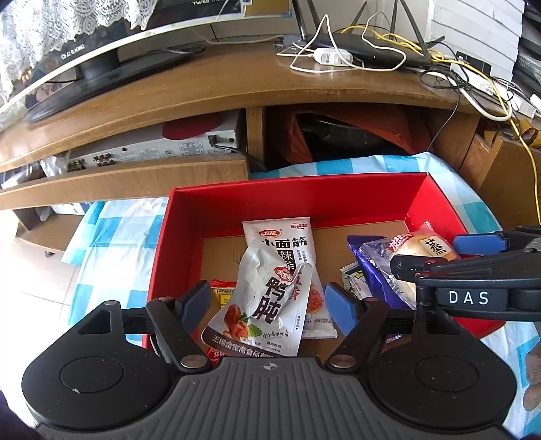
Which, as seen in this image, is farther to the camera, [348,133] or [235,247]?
[348,133]

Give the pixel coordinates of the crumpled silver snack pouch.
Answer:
(260, 305)

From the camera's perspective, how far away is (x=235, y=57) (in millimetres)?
375

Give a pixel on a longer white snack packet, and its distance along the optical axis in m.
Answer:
(287, 244), 0.240 m

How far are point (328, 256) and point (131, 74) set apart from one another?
440 mm

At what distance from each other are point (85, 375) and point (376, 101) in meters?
0.343

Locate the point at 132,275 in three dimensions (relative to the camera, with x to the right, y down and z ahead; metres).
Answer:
(-0.152, 0.052, 0.248)

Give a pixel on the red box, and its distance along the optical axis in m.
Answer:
[298, 200], 0.255 m

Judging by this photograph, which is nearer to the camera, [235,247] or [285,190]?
[285,190]

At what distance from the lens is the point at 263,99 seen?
248 millimetres

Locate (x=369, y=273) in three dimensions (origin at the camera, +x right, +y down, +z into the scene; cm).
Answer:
(8.6, 3.9, 20.5)

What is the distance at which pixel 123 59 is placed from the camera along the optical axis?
0.497 metres

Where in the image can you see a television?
(68, 64)

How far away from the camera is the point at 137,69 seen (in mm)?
361

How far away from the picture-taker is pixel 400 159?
0.341 metres

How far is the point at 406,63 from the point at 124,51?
0.688m

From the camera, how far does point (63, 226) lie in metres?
0.490

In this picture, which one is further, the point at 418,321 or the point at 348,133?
the point at 348,133

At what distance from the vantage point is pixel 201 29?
1.591ft

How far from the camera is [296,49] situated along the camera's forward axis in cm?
35.9

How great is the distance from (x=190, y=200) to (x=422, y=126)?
20.01 inches
